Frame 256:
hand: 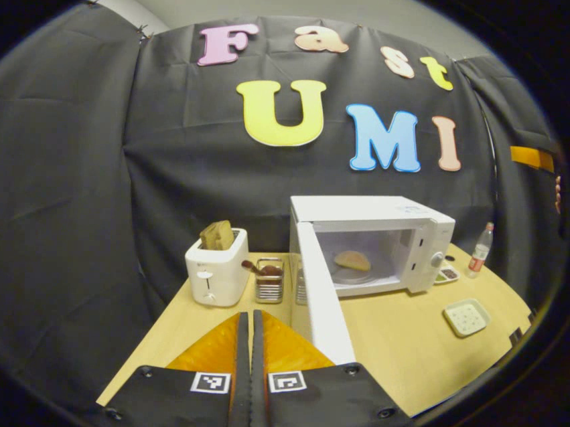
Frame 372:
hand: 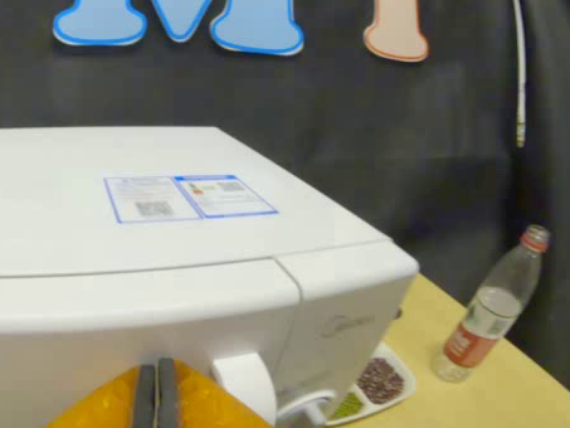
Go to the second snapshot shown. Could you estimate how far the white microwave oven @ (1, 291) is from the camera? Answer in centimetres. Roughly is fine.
12

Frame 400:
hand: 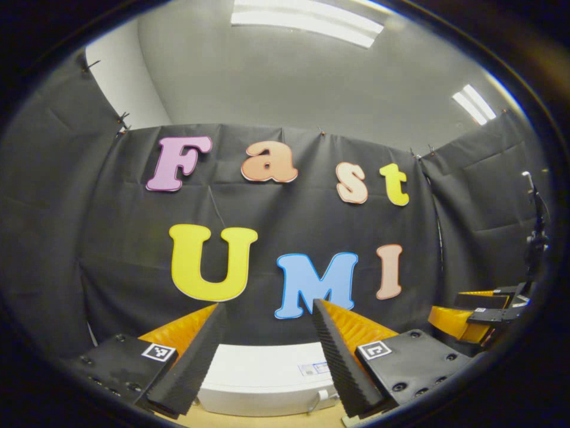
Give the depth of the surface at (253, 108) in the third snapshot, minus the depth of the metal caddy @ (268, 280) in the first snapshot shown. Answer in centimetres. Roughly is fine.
157

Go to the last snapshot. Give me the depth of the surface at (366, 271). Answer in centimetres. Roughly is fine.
78

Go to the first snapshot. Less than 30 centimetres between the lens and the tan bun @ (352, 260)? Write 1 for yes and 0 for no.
0

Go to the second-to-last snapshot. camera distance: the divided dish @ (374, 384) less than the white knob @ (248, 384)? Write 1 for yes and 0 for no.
0

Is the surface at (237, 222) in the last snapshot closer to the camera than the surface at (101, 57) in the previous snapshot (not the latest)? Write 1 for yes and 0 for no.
0

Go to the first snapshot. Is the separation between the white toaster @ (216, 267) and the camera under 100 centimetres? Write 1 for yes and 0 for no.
1

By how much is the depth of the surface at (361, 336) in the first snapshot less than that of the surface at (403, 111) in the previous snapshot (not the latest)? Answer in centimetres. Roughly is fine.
29

